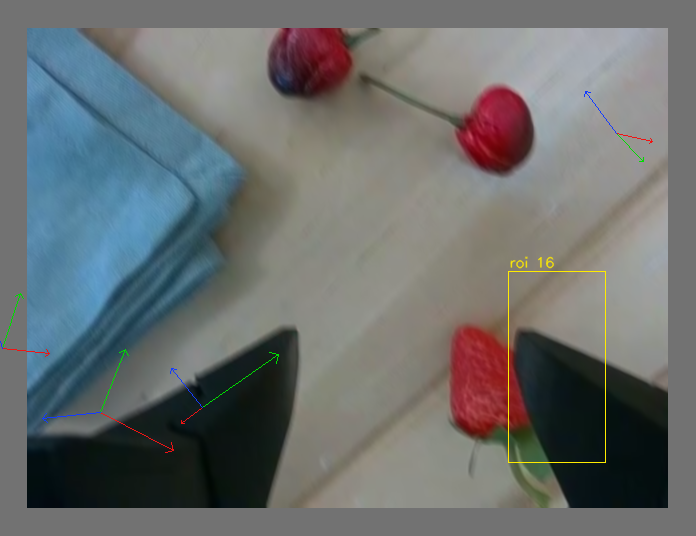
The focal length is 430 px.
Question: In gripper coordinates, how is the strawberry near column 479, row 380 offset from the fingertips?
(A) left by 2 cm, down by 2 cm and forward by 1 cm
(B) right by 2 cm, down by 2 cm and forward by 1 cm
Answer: (B) right by 2 cm, down by 2 cm and forward by 1 cm

